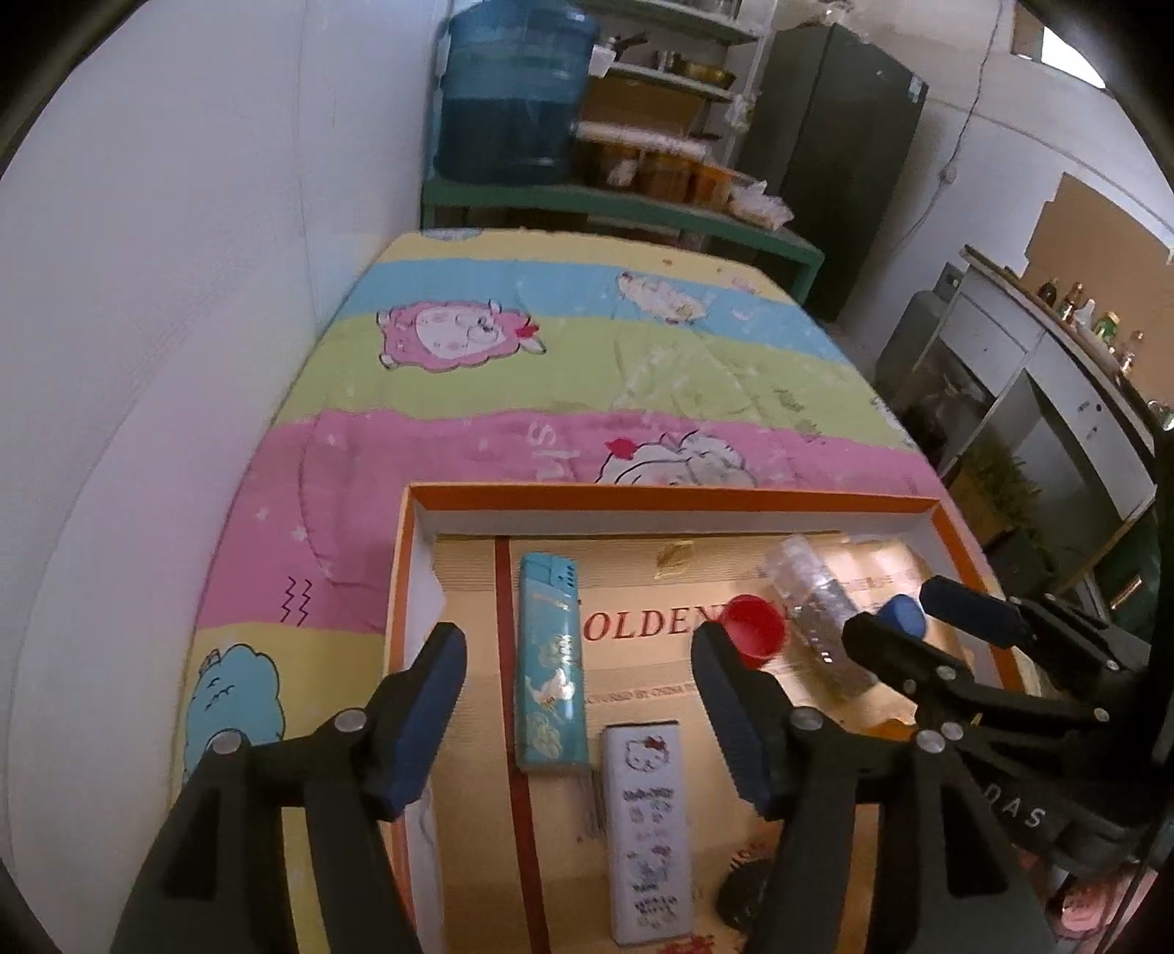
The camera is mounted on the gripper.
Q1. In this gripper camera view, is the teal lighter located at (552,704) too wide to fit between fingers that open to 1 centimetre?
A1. Yes

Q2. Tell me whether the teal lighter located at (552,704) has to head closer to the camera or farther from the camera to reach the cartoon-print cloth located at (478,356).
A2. farther

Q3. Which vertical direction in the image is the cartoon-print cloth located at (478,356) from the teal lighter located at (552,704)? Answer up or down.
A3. up

